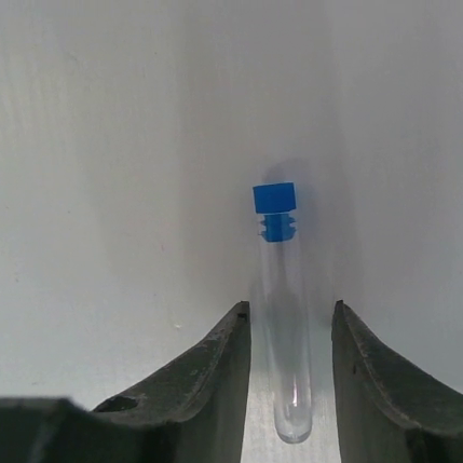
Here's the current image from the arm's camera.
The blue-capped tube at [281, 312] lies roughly 0.2 inches from the fingertips.
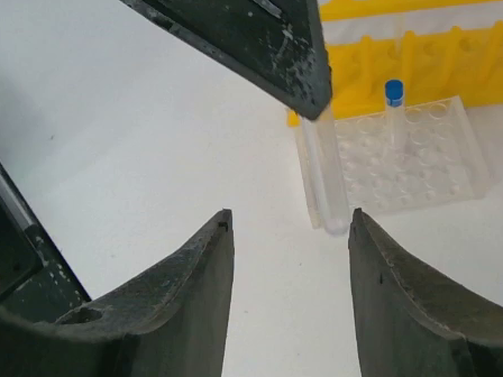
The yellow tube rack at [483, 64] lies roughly 12.4 inches from the fingertips.
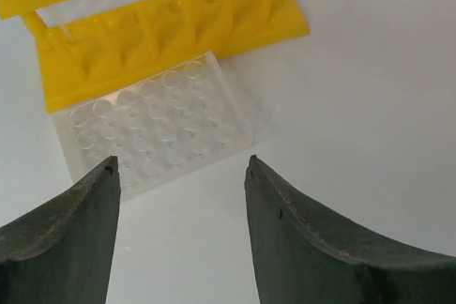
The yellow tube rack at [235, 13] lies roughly 9.2 inches from the fingertips.
